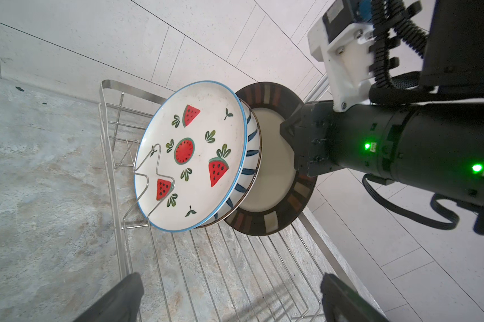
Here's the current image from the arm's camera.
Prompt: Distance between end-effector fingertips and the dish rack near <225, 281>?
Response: 240mm from the fingertips.

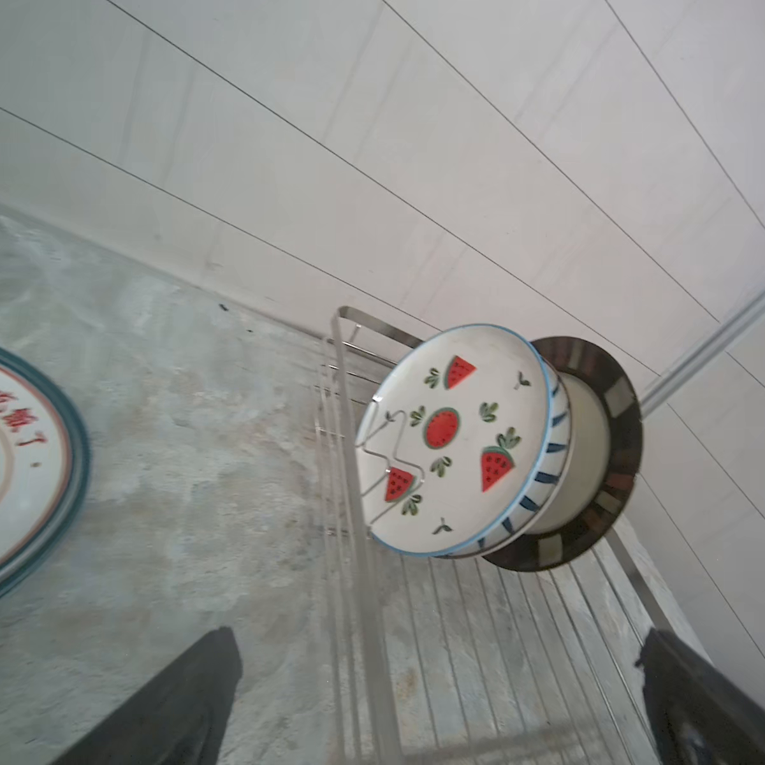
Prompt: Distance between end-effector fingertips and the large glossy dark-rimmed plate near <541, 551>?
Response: 313mm from the fingertips.

